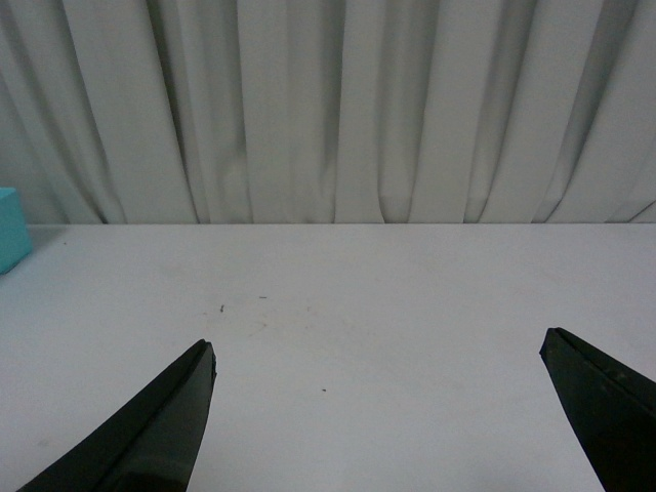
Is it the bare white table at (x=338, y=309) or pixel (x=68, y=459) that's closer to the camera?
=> Pixel (x=68, y=459)
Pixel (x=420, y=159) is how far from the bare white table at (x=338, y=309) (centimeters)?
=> About 25.8 centimeters
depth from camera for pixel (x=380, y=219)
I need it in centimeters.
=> About 66.6 centimeters
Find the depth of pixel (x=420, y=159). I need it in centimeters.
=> About 60.7 centimeters
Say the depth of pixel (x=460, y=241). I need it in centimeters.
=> About 67.5 centimeters
